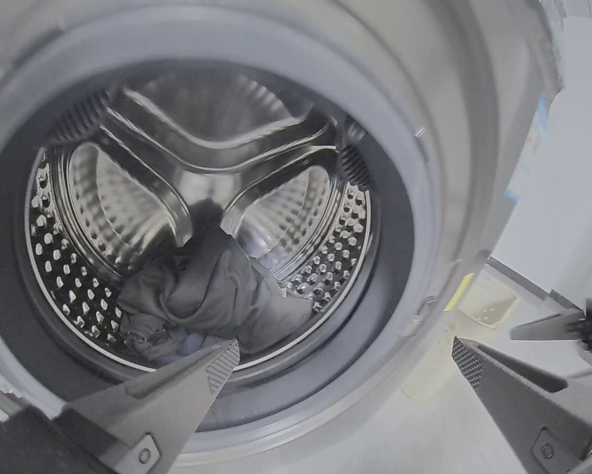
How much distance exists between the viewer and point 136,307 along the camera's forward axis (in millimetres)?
258

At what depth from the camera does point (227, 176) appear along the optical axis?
0.345m

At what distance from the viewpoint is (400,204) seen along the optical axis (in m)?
0.137

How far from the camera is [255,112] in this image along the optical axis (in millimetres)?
332

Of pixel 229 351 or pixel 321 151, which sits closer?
pixel 229 351

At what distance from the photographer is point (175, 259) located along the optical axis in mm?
280

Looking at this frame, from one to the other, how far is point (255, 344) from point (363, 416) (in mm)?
258

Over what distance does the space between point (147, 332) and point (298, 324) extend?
19.7 cm

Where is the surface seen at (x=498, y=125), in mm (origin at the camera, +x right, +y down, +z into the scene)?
(145, -83, 114)

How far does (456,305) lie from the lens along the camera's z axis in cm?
24.5

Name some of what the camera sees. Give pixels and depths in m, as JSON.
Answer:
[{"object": "steel drum", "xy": [137, 181], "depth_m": 0.317}]

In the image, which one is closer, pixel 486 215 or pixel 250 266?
pixel 486 215

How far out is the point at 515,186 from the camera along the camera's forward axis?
168 mm

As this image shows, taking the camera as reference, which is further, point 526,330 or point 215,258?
point 215,258

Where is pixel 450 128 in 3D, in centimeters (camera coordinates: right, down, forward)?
(9.1, -6.6, 10.8)

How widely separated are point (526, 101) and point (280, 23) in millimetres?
211

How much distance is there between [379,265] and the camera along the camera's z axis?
198mm

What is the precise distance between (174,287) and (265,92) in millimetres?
307
